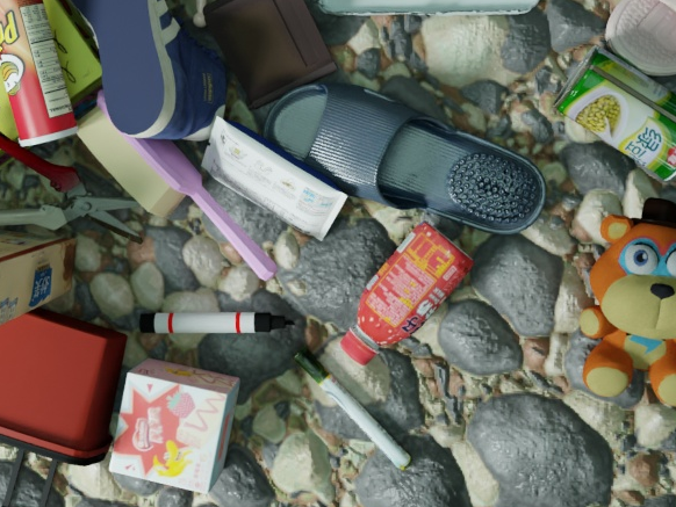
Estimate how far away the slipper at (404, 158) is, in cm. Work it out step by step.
Edge pixels: (271, 106), (540, 213)
Actual size parallel to the image plane: about 25.7 cm
Apparent size = sqrt((540 - 271)^2 + (213 - 106)^2) = 289 px
Focal length: about 1070 px
Depth = focal length * actual size / apparent size = 1070 * 25.7 / 289 = 95.2 cm
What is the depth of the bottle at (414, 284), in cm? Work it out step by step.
Edge pixels: (450, 241), (350, 358)
Actual size parallel to the image plane: about 13.9 cm
Apparent size = sqrt((450 - 350)^2 + (358 - 241)^2) = 154 px
Depth = focal length * actual size / apparent size = 1070 * 13.9 / 154 = 96.6 cm
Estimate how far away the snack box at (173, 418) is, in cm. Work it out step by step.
Edge pixels: (184, 365), (160, 484)
Actual size parallel to the image plane: about 11.1 cm
Apparent size = sqrt((184 - 160)^2 + (484 - 365)^2) = 121 px
Depth = focal length * actual size / apparent size = 1070 * 11.1 / 121 = 98.2 cm
